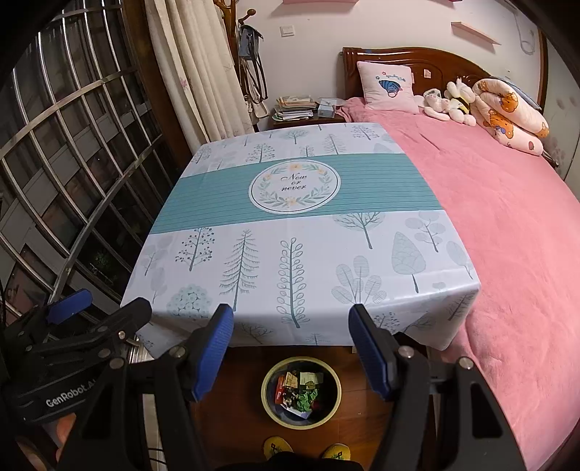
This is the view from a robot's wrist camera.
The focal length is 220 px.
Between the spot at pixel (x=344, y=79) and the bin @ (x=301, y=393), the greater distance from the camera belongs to the spot at pixel (x=344, y=79).
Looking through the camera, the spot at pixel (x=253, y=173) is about 521 millimetres away.
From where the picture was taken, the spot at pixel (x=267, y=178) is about 496 millimetres away.
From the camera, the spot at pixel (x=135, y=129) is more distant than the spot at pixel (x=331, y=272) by 302 millimetres.
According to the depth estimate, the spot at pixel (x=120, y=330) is 93 millimetres from the camera.
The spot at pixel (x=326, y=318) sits 293 millimetres from the camera.
